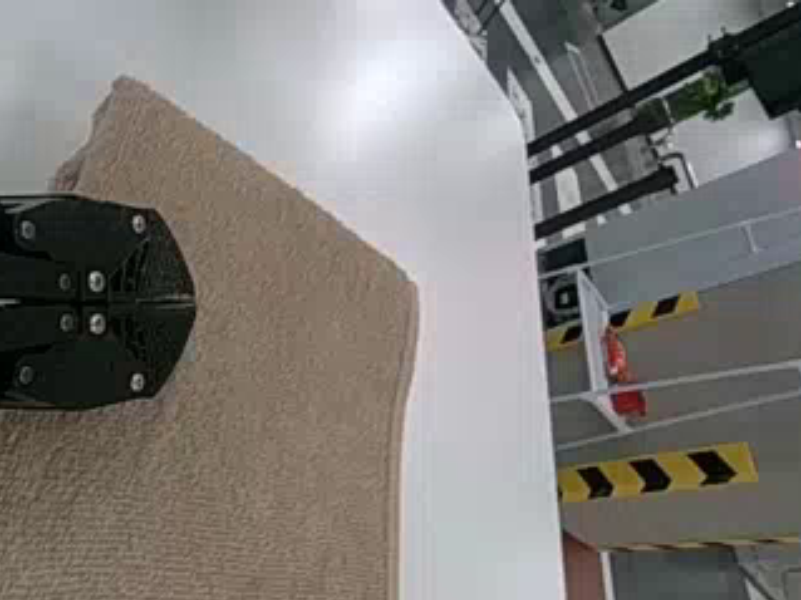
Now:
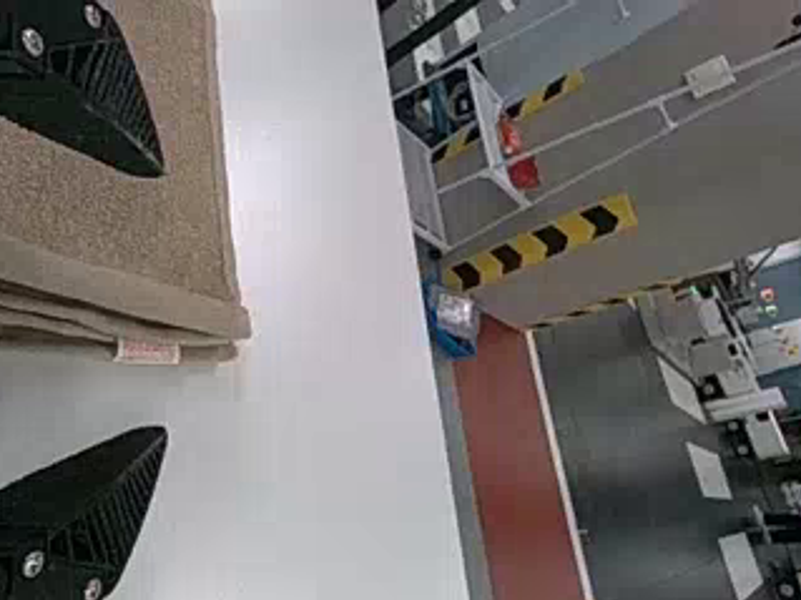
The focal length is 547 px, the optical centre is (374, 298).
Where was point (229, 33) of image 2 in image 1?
[403, 581]
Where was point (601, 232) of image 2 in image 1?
[712, 481]
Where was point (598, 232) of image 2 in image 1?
[709, 480]
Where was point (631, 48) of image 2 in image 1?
[758, 283]
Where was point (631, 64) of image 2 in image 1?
[758, 300]
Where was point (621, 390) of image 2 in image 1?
out of view
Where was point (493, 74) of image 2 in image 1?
[602, 280]
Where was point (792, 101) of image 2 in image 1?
out of view
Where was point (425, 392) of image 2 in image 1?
out of view
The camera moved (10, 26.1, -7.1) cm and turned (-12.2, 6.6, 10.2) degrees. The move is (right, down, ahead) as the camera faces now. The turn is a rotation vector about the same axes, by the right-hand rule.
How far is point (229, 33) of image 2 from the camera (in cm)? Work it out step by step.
In image 1: (403, 581)
Lens distortion: small
Corrected for the turn = (403, 581) rotated by (12.2, -6.6, -10.2) degrees = (376, 443)
Parallax in y = 443 - 33 = 410 px
Pixels from centre = 443 - 298 = 145 px
Depth = (focal length * move down - pixels from centre * move ahead) / parallax = (547 * 26.1 - 145 * (-7.1)) / 410 = (14276.7 - (-1029.5)) / 410 = 15306.2 / 410 = 37.3 cm
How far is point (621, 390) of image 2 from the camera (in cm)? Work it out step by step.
In image 1: out of view, so can't triangulate
Depth by eye: about 432.3 cm
